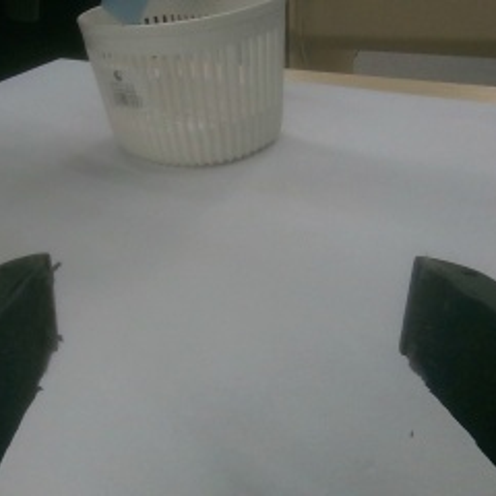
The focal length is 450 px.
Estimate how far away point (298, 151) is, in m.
0.34
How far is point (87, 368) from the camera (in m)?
0.20
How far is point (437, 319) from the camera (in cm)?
9.0
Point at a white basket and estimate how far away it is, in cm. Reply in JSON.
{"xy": [187, 67], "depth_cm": 29.1}
